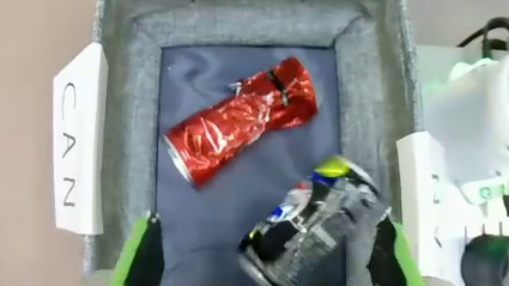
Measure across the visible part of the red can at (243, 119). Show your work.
Actual size ≈ 12.3 cm
Edges: (174, 162), (311, 78)
Size in pixels = √((311 - 174)² + (162 - 78)²) = 161 px
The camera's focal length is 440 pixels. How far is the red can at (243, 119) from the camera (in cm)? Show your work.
Depth = focal length × actual size / size in pixels = 440 × 12.3 / 161 = 33.6 cm
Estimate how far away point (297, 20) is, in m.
0.364
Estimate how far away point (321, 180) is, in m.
0.321
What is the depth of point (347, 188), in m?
0.315
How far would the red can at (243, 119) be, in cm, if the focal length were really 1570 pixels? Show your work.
Depth = focal length × actual size / size in pixels = 1570 × 12.3 / 161 = 119.9 cm
